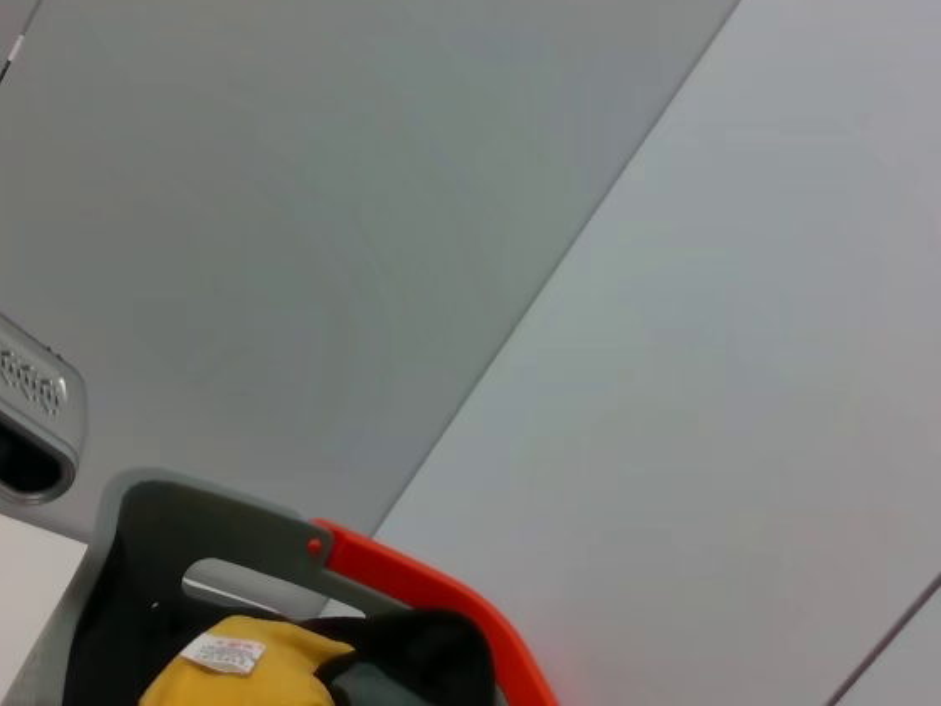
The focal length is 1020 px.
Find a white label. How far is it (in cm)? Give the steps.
Pixel: (241, 664)
Edges: (186, 648), (257, 660)
Size in the image = √((257 - 186)² + (660 - 648)²) = 72 px
True size ≈ 3.3 cm
Distance = focal length · true size / size in the image = 1020 · 3.3 / 72 = 46.8 cm
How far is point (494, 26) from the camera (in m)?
0.681
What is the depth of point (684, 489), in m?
0.562
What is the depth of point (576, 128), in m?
0.725
